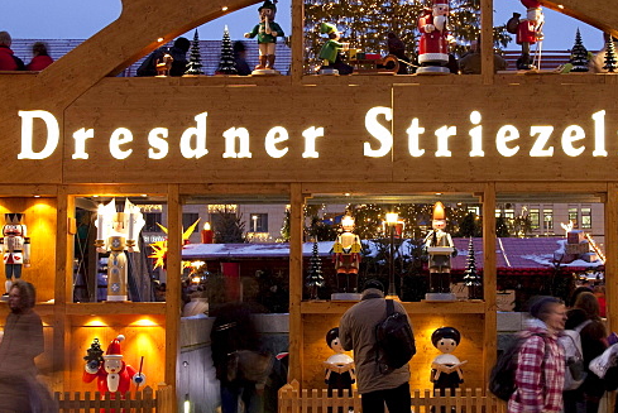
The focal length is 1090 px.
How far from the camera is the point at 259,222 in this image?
6165 cm

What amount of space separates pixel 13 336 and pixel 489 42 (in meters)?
5.97

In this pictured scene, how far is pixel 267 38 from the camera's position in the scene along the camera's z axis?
509 inches

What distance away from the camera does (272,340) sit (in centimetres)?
1372

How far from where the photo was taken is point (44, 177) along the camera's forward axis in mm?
12505

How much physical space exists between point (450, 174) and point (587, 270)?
30.9 ft

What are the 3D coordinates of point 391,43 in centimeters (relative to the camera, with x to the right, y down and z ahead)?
(107, -212, 1411)

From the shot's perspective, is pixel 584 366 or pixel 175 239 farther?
pixel 175 239

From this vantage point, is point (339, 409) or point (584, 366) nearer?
point (584, 366)

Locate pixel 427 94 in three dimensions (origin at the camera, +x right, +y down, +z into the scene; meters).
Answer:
(1.32, -1.25, 12.09)

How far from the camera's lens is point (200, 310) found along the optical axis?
12439 millimetres

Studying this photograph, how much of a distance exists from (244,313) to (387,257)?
5182 mm

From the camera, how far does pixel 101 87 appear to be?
490 inches

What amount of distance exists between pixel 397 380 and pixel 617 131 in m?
4.00

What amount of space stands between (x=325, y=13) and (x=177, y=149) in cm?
1594

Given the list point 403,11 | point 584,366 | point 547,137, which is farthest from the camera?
point 403,11

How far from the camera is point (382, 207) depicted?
26366 mm

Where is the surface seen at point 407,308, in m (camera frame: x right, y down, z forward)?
(1.11, 1.15, 12.29)

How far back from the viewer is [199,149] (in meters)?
12.3

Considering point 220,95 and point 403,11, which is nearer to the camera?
point 220,95

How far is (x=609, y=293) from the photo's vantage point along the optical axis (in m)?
11.8

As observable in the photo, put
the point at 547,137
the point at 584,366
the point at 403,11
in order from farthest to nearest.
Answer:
the point at 403,11, the point at 547,137, the point at 584,366

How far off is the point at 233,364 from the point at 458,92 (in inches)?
155
